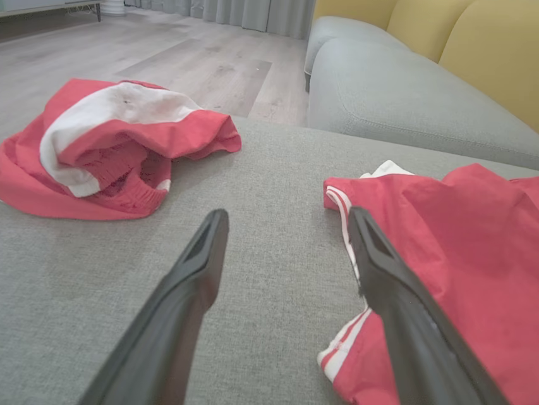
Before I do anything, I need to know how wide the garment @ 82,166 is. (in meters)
0.10

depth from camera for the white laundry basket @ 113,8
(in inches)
111

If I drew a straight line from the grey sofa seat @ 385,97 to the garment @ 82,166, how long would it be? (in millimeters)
685

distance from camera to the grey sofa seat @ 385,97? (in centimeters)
74

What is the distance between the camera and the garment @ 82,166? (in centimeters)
21

